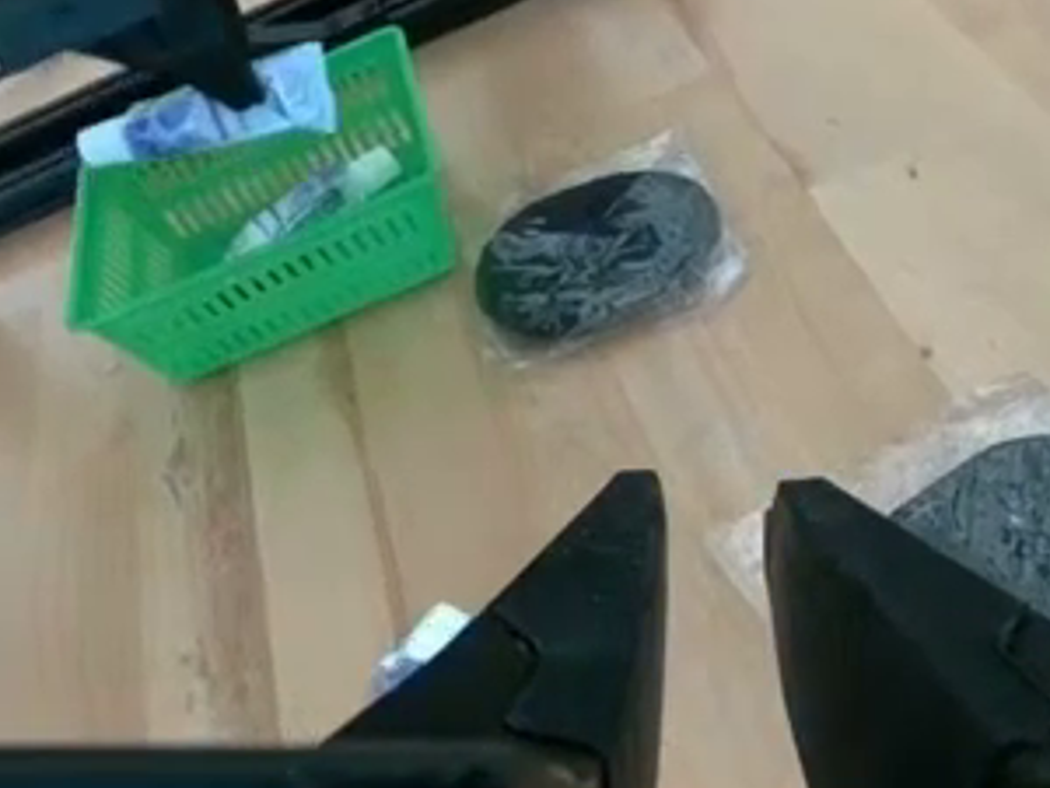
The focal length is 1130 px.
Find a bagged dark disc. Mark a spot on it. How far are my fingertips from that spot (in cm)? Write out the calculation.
Where the fingertips would meet: at (710, 516), depth ~ 10.9 cm
Bagged dark disc: at (600, 257), depth ~ 43.3 cm
Ahead = object depth - fingertip depth = 43.3 - 10.9 = 32.4 cm
Right of the fingertips ~ -1.1 cm
Down from the fingertips ~ -4.4 cm
Straight-line distance = sqrt(ahead**2 + right**2 + down**2) = sqrt(32.4**2 + (-1.1)**2 + (-4.4)**2) = 32.7 cm
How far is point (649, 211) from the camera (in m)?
0.442
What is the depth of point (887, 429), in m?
0.355
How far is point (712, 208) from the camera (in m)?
0.435
